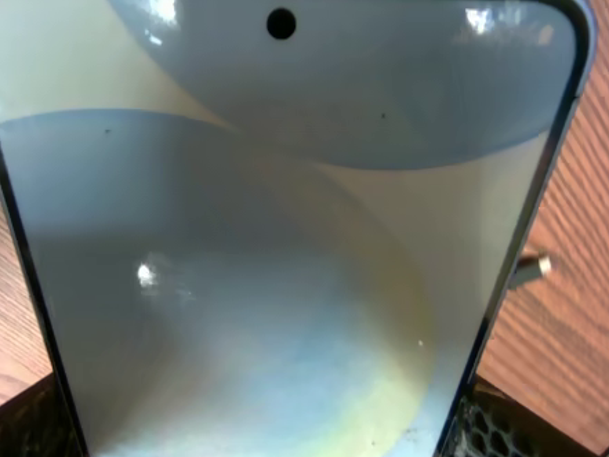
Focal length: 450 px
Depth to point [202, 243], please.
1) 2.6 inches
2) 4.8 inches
1
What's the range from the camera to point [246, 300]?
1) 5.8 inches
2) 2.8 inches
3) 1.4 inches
2
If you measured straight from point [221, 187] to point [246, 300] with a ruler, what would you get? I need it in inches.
0.8 inches
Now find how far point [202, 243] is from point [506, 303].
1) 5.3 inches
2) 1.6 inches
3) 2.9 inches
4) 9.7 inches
4
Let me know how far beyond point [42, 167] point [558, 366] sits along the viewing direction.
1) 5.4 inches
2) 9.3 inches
2
